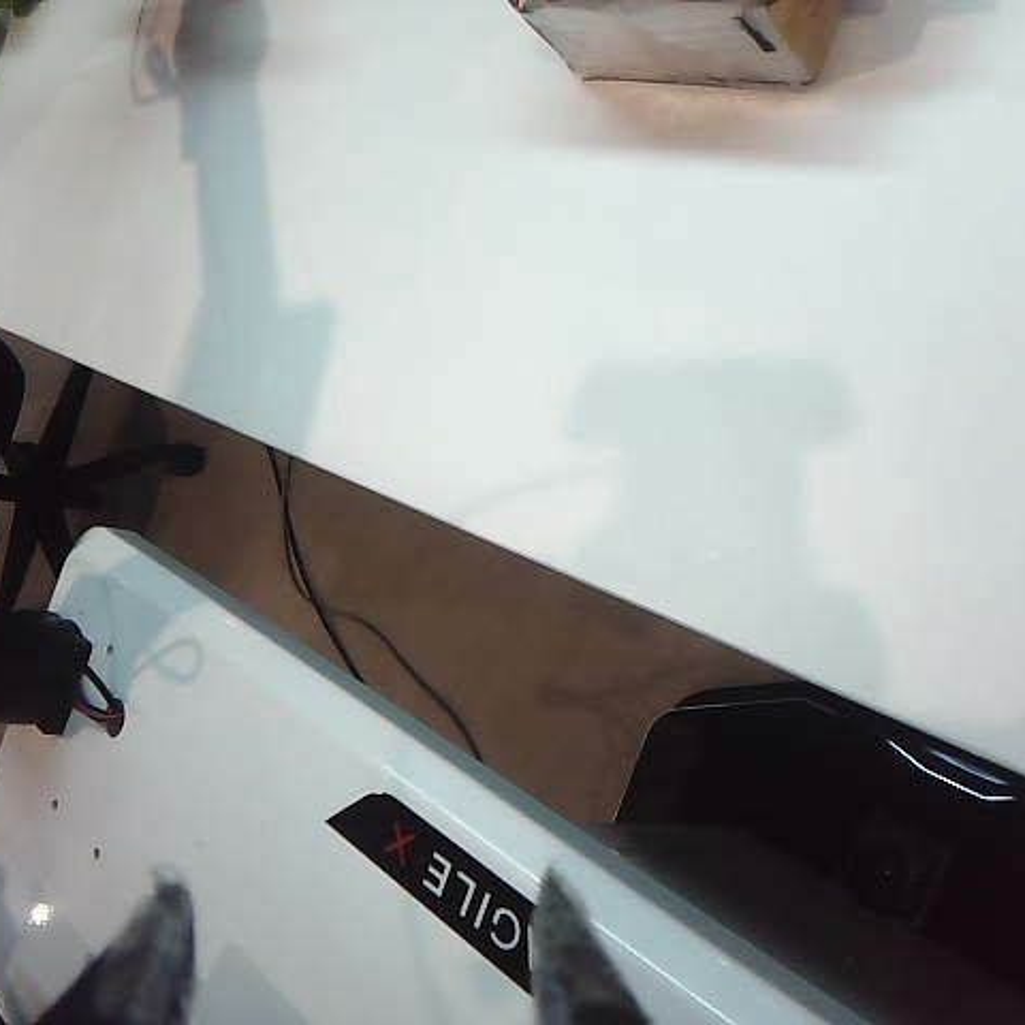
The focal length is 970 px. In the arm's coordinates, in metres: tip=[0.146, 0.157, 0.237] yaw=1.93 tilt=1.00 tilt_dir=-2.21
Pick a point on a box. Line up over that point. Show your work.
Box: pixel (645, 41)
Spot straight below the gripper: (962, 809)
Gap right in the image ≈ -0.064 m
Gap up in the image ≈ 0.241 m
Image right, in the arm's axes = (cos(yaw), sin(yaw)) = (cos(1.93), sin(1.93)) = (-0.352, 0.936)
Image up, in the arm's axes = (-sin(yaw), cos(yaw)) = (-0.936, -0.352)
Move = gap right × image right + gap up × image up = -0.064 × (-0.352, 0.936) + 0.241 × (-0.936, -0.352) = (-0.203, -0.145) m
Goal = tip + move = (0.146, 0.157) + (-0.203, -0.145) = (-0.057, 0.012) m
Distance to move = √((-0.203)² + (-0.145)²) = 0.249 m
Lined up already (within 0.02 m)? 0.249 ≥ 0.02, so no
